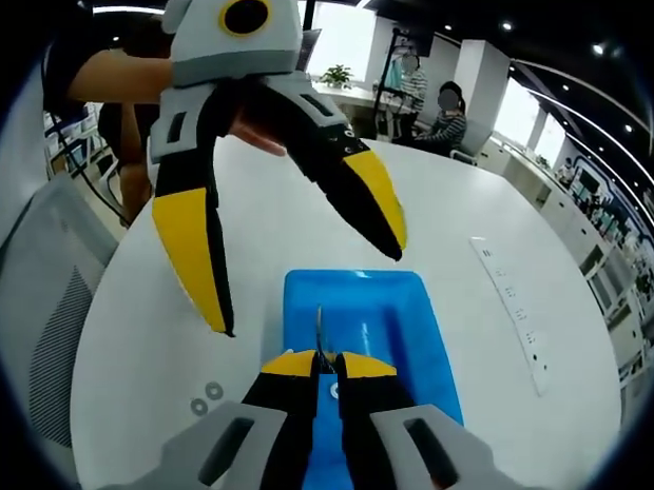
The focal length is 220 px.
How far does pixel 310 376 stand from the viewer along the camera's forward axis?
81mm

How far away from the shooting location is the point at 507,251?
0.338 m

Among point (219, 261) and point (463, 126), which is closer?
point (219, 261)

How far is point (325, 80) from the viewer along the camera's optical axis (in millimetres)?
2433

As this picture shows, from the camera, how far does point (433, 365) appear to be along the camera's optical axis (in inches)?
5.76

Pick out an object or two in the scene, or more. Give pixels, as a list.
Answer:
- thin metal tweezers (320, 334)

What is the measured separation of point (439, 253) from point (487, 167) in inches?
118.32

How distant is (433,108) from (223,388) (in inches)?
128.89

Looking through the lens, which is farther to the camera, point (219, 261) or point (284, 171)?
point (284, 171)

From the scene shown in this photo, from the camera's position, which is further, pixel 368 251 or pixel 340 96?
pixel 340 96

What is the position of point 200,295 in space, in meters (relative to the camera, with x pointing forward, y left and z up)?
(0.065, 0.042, -0.017)

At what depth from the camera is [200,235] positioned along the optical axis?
6.6 centimetres

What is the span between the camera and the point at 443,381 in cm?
12.9

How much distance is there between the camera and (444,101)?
146.0 cm

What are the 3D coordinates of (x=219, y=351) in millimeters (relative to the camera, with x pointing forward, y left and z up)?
(167, 96, -94)

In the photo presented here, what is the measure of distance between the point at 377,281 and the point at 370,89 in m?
4.362

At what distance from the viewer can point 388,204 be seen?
0.300 feet

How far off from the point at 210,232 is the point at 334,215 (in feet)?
0.872
